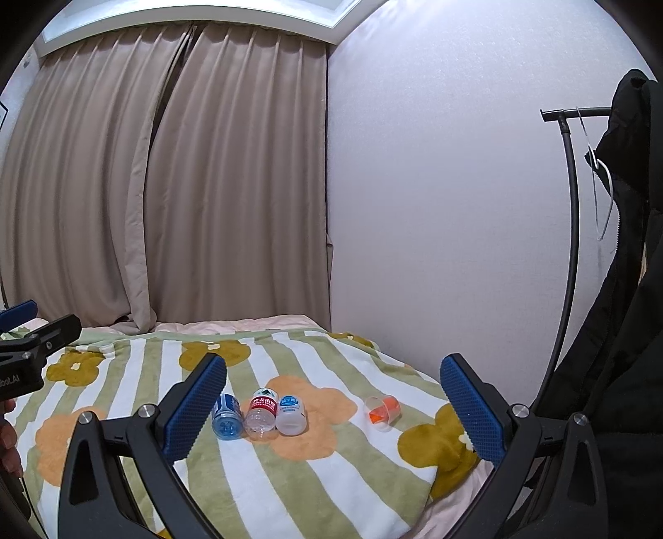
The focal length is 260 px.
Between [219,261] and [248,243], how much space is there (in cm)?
16.2

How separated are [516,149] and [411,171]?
38.4 cm

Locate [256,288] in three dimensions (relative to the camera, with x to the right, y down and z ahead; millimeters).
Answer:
(-367, 37, 1215)

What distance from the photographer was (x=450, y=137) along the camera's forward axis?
0.609 m

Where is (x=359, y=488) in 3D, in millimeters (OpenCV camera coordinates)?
(42, 302, 279)

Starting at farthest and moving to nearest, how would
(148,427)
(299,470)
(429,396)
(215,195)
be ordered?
(215,195) → (429,396) → (299,470) → (148,427)

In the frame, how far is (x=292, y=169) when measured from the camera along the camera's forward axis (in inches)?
46.13

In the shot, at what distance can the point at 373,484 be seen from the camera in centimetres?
28.5

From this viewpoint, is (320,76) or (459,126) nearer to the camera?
(459,126)

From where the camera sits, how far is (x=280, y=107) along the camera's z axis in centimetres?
109.3

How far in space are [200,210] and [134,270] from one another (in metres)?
0.442

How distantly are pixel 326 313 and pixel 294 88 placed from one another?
125.3 cm

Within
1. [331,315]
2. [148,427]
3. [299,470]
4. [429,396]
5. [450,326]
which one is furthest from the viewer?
[331,315]

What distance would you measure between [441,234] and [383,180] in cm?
33.7

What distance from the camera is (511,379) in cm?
50.1

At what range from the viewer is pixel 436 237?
0.718 m

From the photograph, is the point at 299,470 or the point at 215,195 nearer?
the point at 299,470

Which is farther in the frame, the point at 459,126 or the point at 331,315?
the point at 331,315

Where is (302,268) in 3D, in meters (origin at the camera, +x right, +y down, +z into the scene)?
(-0.144, -0.065, 1.289)

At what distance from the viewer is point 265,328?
1.041 m

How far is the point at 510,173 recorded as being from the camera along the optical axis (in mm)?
472

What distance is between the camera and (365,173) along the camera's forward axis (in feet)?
3.242

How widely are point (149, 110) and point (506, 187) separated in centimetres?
138.4
